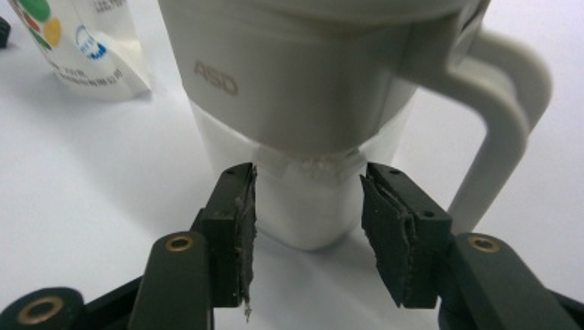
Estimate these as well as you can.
<question>Out of pixel (251, 305) and pixel (574, 33), which one is the farther away?</question>
<answer>Pixel (574, 33).</answer>
<question>Which lies at a shorter distance from the camera: pixel (574, 60) or pixel (29, 11)?</question>
<answer>Pixel (29, 11).</answer>
<question>Check if pixel (57, 44) is closer to camera than pixel (320, 275). (Y/N)</question>
<answer>N.</answer>
